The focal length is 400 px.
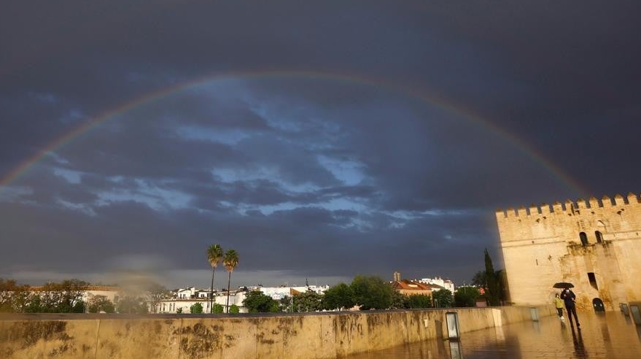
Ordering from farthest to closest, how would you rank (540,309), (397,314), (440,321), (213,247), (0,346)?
(213,247)
(540,309)
(440,321)
(397,314)
(0,346)

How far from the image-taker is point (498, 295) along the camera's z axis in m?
65.3

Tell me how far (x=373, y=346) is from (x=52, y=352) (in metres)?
6.48

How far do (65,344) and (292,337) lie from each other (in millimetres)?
3690

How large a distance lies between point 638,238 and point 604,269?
607 cm

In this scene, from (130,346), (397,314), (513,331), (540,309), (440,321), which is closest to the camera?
(130,346)

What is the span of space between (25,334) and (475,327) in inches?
563

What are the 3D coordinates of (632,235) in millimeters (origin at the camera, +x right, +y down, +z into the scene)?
(35521, 6289, 47070)

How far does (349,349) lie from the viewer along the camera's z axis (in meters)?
8.13

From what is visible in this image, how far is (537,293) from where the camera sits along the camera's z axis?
4854 centimetres

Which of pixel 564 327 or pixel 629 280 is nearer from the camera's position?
pixel 564 327

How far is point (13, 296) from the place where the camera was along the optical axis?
5830 centimetres

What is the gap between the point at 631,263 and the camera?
4643cm

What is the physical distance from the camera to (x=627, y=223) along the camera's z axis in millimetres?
47418

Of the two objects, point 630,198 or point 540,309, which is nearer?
point 540,309

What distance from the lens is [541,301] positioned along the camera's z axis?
4747 centimetres

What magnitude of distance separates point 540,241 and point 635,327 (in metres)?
36.5

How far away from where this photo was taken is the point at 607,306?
144 feet

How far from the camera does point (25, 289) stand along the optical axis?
62922 millimetres

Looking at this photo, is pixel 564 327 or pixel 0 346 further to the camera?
pixel 564 327

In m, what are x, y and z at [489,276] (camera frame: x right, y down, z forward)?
(27.02, 15.56, 65.50)

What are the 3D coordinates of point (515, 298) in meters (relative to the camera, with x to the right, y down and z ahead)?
(23.78, 14.44, 50.10)

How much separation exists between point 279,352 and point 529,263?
50626 mm
